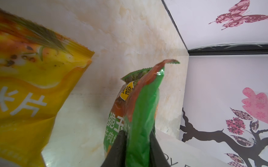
Please verify whether the lens is less than 20 cm from the surface at x=196, y=16. True or false? False
Say how far the close yellow crinkly foil packet at x=27, y=86 is from the surface at x=79, y=128. It's about 8.6 cm.
Where along the depth axis is the close yellow crinkly foil packet at x=27, y=86, counting from the camera? It's 7.7 cm away.
How far apart are the surface at x=208, y=43 and the surface at x=196, y=16 in real space, point to point? Somewhere around 30.1 cm.
I want to know how far the surface at x=147, y=22 is from the camera. The surface at x=147, y=22 sits about 24.2 cm away.
